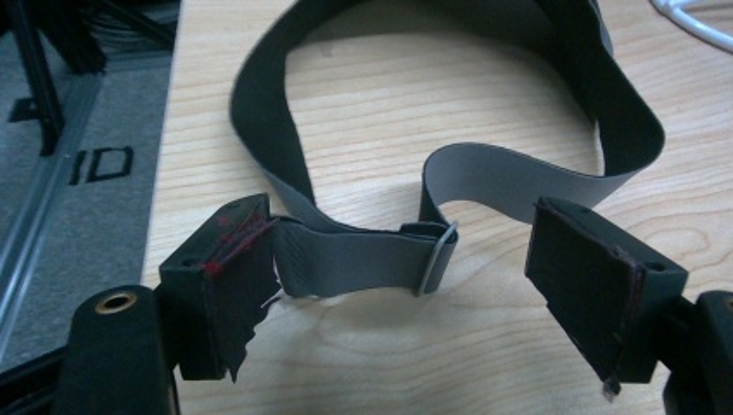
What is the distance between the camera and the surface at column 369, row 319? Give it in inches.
~4.7 inches
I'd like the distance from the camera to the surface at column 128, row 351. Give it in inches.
~2.1 inches
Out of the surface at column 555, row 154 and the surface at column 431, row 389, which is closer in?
the surface at column 431, row 389
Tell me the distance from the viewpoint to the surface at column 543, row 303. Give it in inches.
~4.8 inches
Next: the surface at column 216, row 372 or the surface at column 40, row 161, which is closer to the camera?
the surface at column 216, row 372
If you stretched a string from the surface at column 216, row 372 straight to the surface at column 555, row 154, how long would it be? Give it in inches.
~6.0 inches
